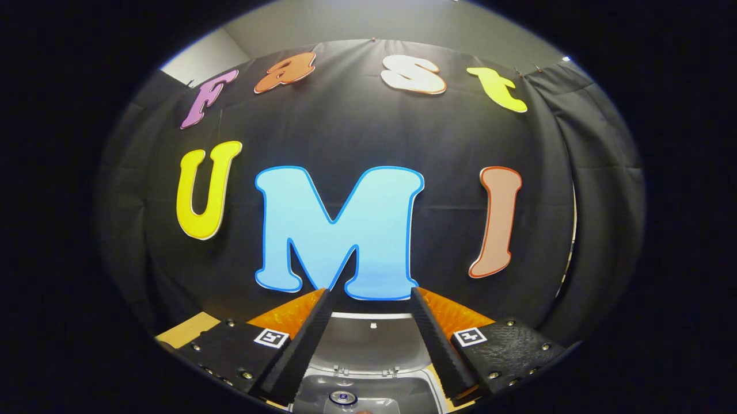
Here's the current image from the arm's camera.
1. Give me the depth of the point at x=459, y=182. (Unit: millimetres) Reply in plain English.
The point at x=459, y=182 sits 342 millimetres from the camera.
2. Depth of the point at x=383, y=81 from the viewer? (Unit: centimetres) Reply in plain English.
The depth of the point at x=383, y=81 is 35.4 centimetres.
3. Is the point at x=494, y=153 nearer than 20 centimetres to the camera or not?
No
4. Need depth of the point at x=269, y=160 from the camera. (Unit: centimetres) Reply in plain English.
Along the camera's viewing axis, the point at x=269, y=160 is 34.2 centimetres out.
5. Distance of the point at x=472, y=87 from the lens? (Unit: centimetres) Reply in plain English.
The point at x=472, y=87 sits 35.7 centimetres from the camera.
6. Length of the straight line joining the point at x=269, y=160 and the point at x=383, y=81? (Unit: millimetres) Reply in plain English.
The distance separating the point at x=269, y=160 and the point at x=383, y=81 is roughly 357 millimetres.
